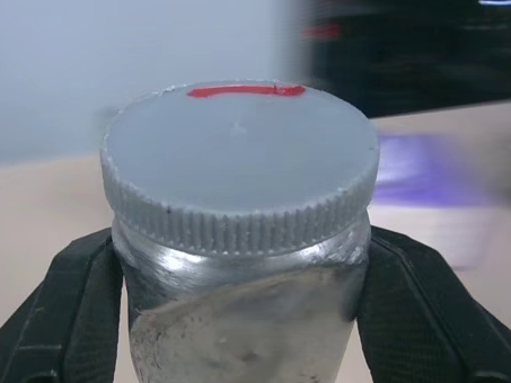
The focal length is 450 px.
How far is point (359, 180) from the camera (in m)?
0.07
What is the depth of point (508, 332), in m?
0.06
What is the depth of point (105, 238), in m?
0.09
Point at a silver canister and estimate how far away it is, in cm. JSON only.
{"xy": [239, 183], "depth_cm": 7.0}
